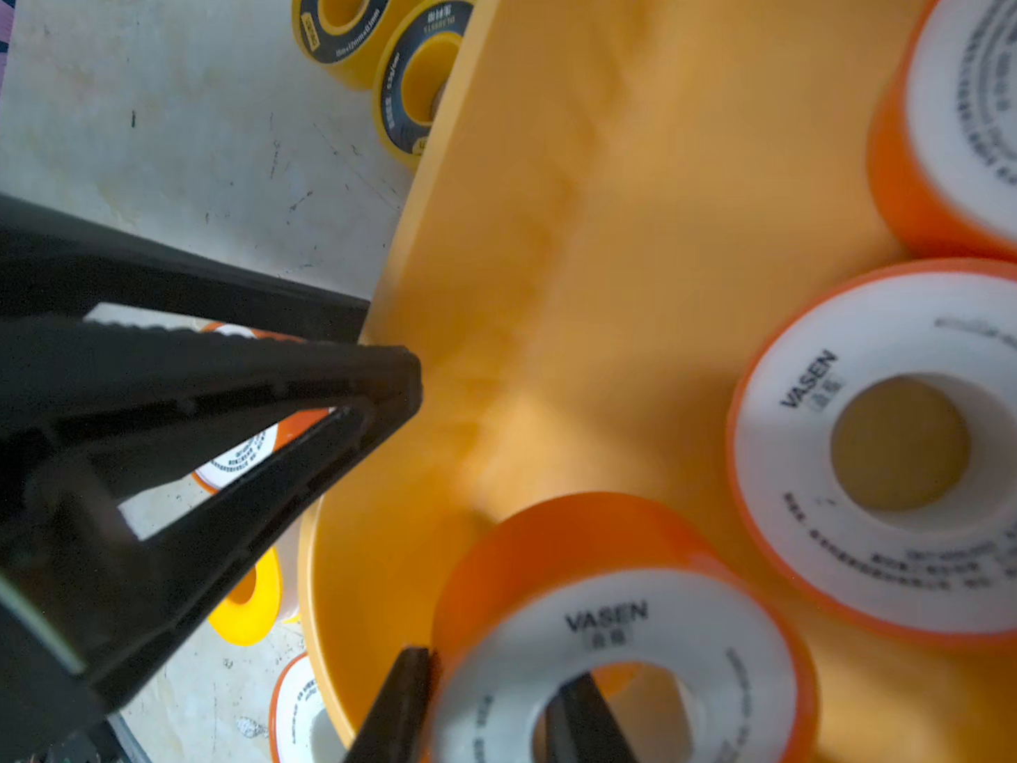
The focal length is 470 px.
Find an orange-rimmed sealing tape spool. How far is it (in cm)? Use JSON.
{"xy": [591, 584], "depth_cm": 6.8}
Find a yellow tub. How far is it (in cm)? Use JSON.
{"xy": [642, 204], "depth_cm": 13.5}
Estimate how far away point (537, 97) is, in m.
0.112
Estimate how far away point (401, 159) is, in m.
0.171
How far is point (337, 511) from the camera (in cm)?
11.8
